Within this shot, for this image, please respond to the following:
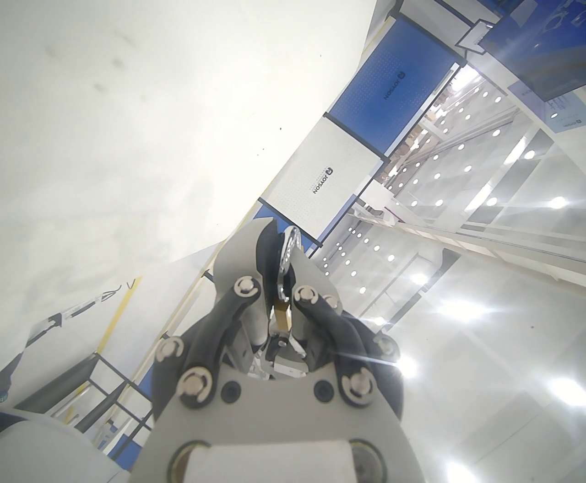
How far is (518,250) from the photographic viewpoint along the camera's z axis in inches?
145.02

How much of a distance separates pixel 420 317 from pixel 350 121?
5.075m

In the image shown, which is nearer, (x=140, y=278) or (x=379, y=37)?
(x=140, y=278)

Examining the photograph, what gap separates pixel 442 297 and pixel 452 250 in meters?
1.278

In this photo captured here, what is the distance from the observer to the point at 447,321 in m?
4.768

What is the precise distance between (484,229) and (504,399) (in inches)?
132.12

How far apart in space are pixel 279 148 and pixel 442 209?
681.0 centimetres

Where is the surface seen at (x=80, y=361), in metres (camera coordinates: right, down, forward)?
(-1.802, 1.061, 1.794)

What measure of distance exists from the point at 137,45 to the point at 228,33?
0.267ft

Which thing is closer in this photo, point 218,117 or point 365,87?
point 218,117

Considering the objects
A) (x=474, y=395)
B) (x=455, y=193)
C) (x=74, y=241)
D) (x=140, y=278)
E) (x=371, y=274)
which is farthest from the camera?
(x=371, y=274)

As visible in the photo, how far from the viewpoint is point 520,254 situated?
3.658 metres

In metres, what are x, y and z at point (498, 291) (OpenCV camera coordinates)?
(4.245, 0.990, 4.090)

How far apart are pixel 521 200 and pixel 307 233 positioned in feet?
14.621

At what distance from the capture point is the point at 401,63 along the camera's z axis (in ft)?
8.605

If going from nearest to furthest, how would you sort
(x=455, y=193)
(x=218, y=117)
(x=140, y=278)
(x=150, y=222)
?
(x=218, y=117) < (x=150, y=222) < (x=140, y=278) < (x=455, y=193)

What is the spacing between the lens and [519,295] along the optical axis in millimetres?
3700

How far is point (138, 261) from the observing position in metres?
0.313

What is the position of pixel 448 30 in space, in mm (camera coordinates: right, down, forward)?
(1893, -2435, 2260)

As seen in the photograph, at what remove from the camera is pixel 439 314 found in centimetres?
503.3

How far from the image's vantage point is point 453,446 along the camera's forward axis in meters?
3.505

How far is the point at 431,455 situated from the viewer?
3716 millimetres

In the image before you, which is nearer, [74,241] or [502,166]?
[74,241]
